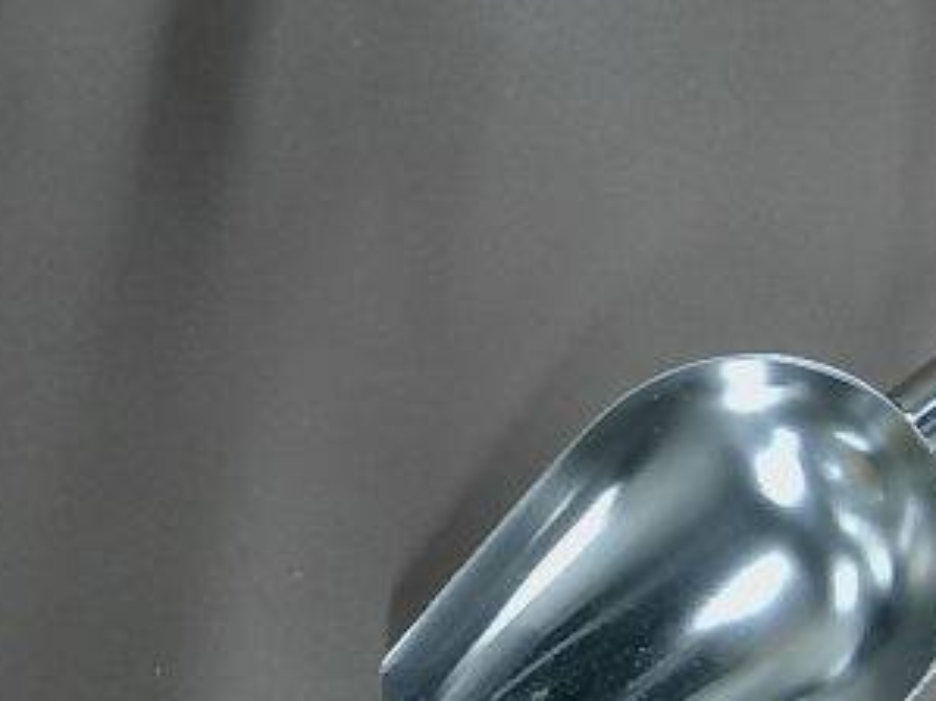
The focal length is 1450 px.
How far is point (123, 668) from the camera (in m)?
0.371
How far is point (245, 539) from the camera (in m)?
0.372
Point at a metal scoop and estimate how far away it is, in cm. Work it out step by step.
Location: (724, 589)
Opposite edges: (776, 356), (931, 667)
Apparent span = √((931 − 776)² + (667 − 356)²) = 347 px
Actual span ≈ 8.0 cm
Depth = focal length × actual span / apparent span = 1450 × 8.0 / 347 = 33.4 cm
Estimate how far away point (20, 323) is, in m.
0.373
